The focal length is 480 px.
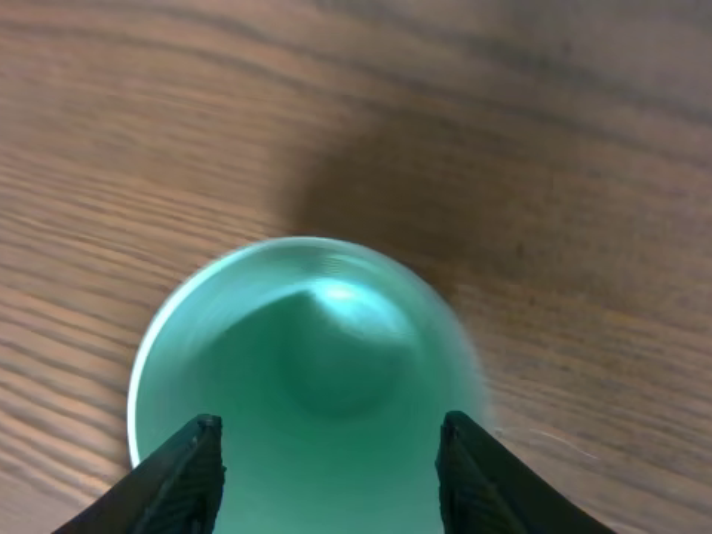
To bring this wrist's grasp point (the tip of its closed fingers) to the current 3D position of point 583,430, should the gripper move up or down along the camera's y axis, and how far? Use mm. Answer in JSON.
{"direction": "down", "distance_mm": 24}

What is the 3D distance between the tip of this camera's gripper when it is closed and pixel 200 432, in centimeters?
2.2

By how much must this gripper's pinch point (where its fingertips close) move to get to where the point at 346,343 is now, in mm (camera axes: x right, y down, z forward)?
(5, -7, 78)

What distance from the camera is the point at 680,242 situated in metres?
0.174

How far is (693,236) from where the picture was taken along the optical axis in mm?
174

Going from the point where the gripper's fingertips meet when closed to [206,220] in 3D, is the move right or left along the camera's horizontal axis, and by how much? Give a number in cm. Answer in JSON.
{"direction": "left", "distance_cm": 5.3}

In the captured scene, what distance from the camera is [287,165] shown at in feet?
0.626

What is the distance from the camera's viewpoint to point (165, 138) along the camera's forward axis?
197 mm

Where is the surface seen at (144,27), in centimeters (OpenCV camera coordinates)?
(-9.1, -10.3, 20.0)

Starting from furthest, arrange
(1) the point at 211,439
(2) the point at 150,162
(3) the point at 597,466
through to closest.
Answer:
(2) the point at 150,162 → (3) the point at 597,466 → (1) the point at 211,439

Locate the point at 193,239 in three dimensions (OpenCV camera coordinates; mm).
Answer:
(-67, -11, 195)

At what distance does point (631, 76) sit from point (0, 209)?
26.4 cm

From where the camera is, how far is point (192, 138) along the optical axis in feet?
0.643

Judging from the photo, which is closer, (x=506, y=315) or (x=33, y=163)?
(x=506, y=315)

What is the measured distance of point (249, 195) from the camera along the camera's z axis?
19.2cm

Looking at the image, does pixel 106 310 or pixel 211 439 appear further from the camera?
pixel 106 310

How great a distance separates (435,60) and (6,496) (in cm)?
26.0

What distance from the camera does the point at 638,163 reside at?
0.177 meters

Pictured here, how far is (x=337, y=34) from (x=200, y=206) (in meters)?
0.088

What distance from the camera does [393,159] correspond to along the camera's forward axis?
0.611 feet

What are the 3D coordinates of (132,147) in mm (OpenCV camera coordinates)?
(-96, -51, 199)

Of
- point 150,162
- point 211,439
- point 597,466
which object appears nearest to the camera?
point 211,439

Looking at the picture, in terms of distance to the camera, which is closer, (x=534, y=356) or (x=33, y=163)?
(x=534, y=356)

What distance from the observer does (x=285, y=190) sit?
19.1 cm

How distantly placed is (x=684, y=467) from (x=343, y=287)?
0.132 m

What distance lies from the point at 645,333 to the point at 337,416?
0.112m

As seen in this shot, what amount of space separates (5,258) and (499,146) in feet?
0.709
